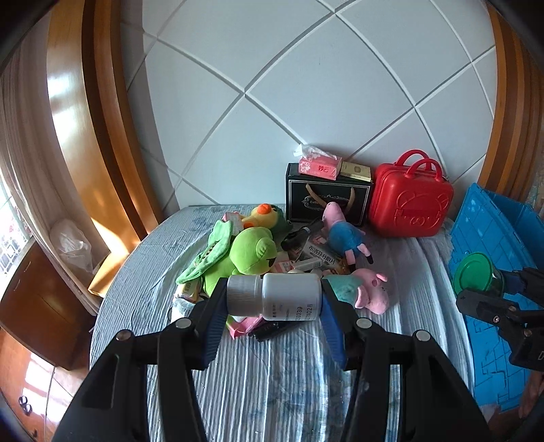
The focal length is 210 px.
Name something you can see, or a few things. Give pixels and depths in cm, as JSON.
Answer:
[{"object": "white padded headboard wall", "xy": [306, 85], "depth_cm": 53.6}, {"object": "bed", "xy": [279, 384], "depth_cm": 34.8}]

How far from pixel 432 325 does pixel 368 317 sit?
20.0 cm

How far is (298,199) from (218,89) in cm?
46.1

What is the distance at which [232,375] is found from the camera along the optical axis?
0.366 metres

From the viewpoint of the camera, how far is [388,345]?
6.1 cm

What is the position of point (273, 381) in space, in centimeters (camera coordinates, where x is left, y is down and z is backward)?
(-0.4, 31.5, -35.4)

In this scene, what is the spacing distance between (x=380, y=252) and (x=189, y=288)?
567mm

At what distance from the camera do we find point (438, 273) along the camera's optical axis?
509 mm

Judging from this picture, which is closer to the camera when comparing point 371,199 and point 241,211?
point 371,199

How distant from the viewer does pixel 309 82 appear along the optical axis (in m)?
0.529

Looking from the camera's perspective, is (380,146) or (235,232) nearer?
(235,232)

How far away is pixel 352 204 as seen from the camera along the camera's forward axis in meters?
0.633

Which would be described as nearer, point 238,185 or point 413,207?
point 413,207

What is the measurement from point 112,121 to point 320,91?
73.1cm

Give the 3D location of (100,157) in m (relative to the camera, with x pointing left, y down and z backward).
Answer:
(0.652, -0.279, -0.557)

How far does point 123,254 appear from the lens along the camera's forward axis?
91.4cm

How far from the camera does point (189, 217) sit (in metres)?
0.806

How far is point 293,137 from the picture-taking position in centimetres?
66.1
